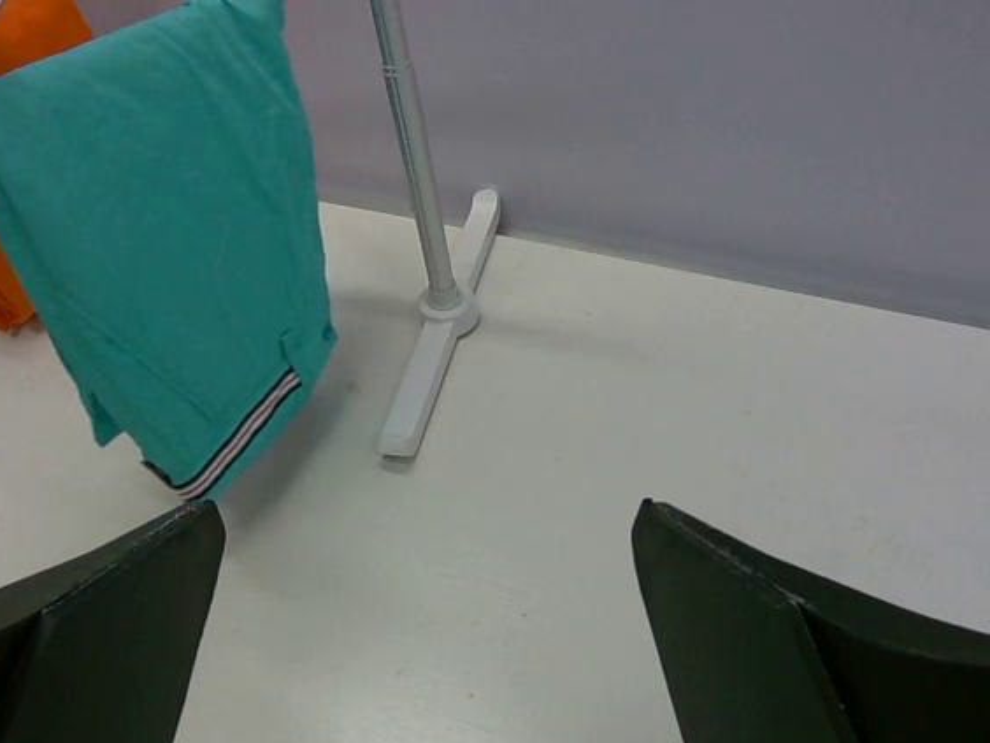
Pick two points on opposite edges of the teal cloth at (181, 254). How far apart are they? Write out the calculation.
Real size ≈ 29.3 cm
Edge pixels: (98, 40), (259, 452)
Size in the image = sqrt((259 - 98)^2 + (452 - 40)^2) = 442 px
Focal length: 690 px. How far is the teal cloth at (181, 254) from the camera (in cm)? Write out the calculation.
Distance = focal length * real size / size in the image = 690 * 29.3 / 442 = 45.7 cm
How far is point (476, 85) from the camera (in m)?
0.698
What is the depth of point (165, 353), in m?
0.461
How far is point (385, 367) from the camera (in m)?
0.672
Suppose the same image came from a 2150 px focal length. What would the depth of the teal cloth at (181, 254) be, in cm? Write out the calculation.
Distance = focal length * real size / size in the image = 2150 * 29.3 / 442 = 142.5 cm
